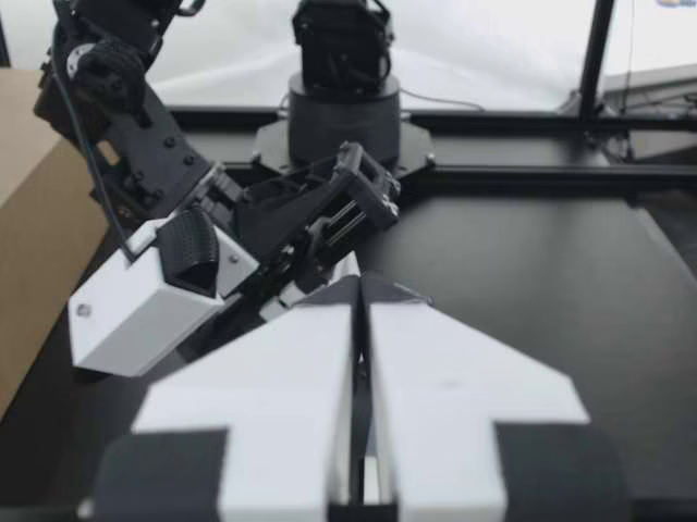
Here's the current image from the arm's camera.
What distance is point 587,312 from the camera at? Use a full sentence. The distance from the camera to point 587,312 is 22.5in.
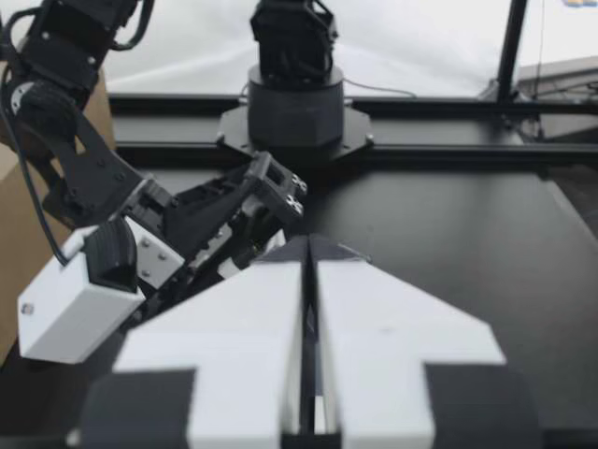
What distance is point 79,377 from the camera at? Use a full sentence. The distance from the camera to point 79,377 is 17.9in.
